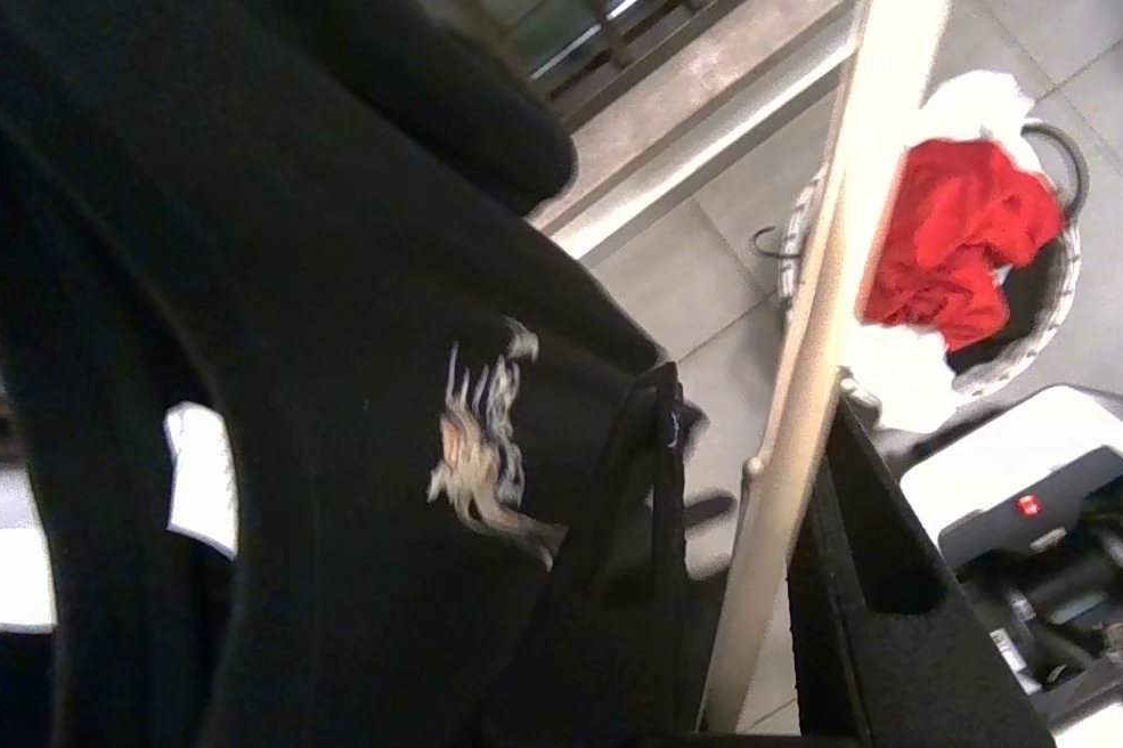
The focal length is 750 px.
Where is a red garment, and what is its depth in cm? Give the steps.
Pixel: (975, 212)
Opposite edges: (934, 326), (1000, 147)
Apparent span = √((1000 − 934)² + (326 − 147)²) = 191 px
Real span ≈ 21.4 cm
Distance = focal length × real span / apparent span = 750 × 21.4 / 191 = 84.0 cm
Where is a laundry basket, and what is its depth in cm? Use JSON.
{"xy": [1041, 286], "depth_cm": 93.8}
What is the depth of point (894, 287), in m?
0.886
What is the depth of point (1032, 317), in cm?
94.2
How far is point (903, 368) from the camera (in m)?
0.935
